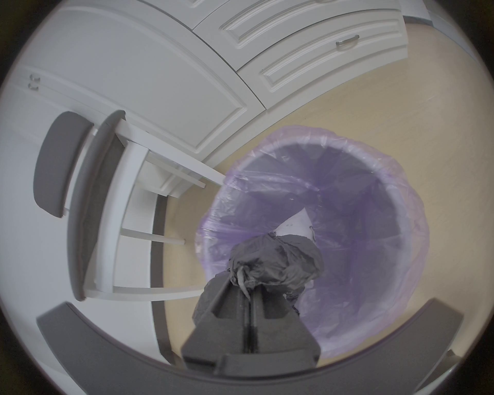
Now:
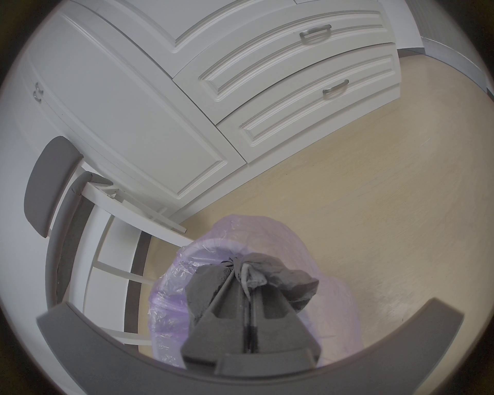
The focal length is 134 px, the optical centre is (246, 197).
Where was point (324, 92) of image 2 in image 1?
[337, 44]
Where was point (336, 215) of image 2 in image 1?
hidden
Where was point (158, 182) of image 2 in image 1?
[176, 136]
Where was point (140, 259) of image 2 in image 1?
[159, 222]
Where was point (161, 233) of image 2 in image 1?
[199, 167]
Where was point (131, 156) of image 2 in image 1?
[148, 112]
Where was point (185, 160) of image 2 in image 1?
[204, 109]
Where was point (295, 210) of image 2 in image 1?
hidden
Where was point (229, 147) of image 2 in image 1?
[249, 93]
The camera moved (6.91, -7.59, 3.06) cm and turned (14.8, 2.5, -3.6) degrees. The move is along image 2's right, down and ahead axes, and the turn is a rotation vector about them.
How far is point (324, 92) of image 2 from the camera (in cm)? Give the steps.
Match in image 1: (337, 44)
Lens distortion: too large to triangulate
Depth ≈ 31.5 cm
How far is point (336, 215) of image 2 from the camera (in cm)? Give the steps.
Match in image 1: hidden, so can't triangulate
Depth ≈ 29.6 cm
